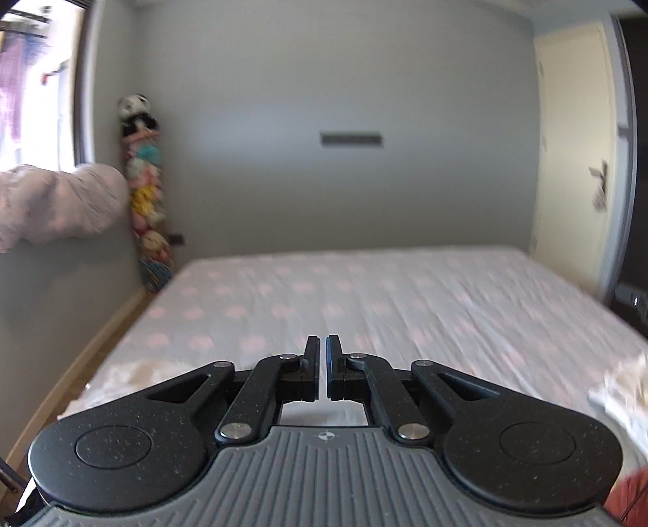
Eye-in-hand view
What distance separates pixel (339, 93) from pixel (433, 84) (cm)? 68.0 centimetres
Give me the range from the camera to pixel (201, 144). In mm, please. 1823 millimetres
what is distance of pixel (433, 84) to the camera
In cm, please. 174.3 centimetres
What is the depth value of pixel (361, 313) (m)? 0.869 metres
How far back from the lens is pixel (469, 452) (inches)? 1.9 inches
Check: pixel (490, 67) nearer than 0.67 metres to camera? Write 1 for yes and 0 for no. 0
